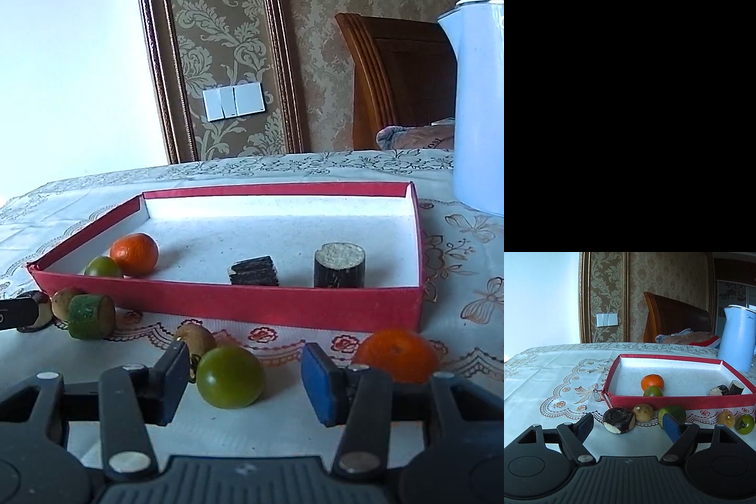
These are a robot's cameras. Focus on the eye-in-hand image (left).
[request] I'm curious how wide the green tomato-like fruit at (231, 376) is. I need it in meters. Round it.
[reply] About 0.04 meters, judging by the image.
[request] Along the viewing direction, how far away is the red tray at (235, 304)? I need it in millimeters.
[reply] 253 millimeters, roughly.
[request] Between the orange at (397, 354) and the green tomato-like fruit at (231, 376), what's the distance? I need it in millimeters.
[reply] It's about 79 millimeters.
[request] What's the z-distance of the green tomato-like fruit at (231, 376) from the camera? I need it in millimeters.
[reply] 182 millimeters, roughly.
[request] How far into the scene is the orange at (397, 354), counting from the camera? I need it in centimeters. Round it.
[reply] Approximately 17 centimeters.
